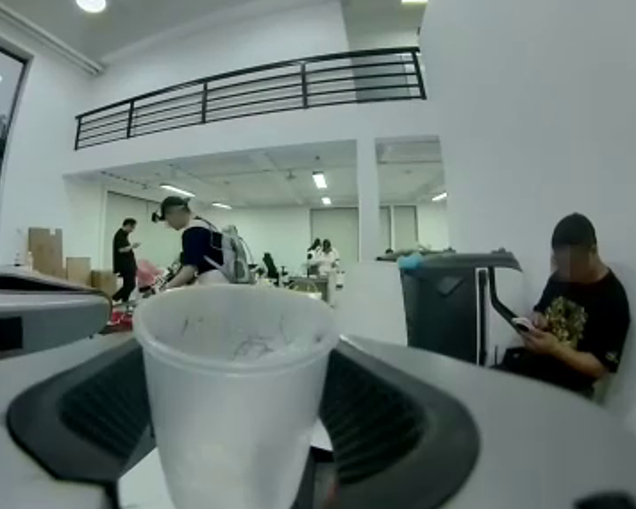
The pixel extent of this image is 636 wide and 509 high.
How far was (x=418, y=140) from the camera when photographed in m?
3.432

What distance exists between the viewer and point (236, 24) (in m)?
3.592

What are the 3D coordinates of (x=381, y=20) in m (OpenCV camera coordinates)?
(1.497, -4.194, 3.993)

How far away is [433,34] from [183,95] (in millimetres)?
3906

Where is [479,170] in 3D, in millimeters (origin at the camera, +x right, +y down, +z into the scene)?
(1441, -659, 2241)

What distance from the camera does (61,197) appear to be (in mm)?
3571

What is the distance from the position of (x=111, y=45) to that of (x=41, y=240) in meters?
4.380

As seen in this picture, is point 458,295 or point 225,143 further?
point 225,143

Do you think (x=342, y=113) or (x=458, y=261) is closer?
(x=458, y=261)

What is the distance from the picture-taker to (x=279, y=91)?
359.2cm

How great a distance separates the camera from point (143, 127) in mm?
3672

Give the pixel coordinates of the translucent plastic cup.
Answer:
(231, 397)

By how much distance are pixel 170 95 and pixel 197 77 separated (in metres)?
0.593

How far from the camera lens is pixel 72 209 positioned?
3.867 m

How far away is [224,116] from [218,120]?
0.141 m

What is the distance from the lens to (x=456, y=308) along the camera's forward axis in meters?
1.565

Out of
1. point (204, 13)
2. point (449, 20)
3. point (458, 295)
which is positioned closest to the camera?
point (458, 295)

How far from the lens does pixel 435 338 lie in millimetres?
1601
